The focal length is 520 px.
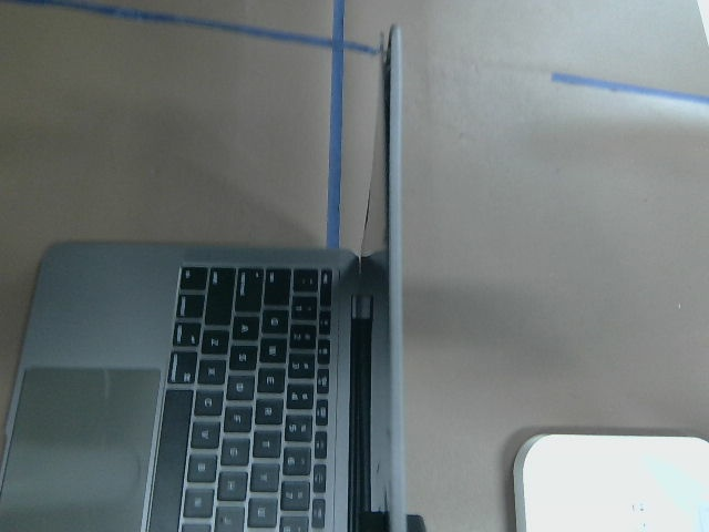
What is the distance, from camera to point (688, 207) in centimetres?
48.0

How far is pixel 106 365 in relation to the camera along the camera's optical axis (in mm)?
335

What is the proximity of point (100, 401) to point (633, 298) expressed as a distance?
418 millimetres

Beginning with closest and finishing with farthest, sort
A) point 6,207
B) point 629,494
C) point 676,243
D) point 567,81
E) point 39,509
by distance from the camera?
point 39,509, point 6,207, point 629,494, point 676,243, point 567,81

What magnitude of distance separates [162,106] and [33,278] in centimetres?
15.8

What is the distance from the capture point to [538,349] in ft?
1.332

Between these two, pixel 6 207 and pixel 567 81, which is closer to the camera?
pixel 6 207

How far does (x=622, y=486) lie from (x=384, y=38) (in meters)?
0.415

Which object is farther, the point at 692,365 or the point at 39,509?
the point at 692,365

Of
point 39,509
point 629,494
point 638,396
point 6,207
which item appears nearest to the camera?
point 39,509

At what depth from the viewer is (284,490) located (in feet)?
1.092

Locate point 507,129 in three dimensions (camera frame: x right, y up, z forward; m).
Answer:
(0.138, 0.126, 0.465)

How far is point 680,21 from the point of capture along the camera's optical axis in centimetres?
55.6

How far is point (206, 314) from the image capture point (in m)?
0.356

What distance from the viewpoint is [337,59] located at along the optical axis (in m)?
0.449

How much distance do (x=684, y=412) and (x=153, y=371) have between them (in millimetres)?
410

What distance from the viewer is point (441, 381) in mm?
382

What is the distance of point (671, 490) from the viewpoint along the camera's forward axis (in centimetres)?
38.5

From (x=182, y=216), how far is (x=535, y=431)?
30.7 centimetres

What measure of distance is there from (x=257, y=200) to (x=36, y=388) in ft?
0.634

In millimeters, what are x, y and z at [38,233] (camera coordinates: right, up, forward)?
(-218, 25, 354)

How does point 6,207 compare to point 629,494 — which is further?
point 629,494

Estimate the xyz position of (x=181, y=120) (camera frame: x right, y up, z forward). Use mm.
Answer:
(-135, 116, 401)
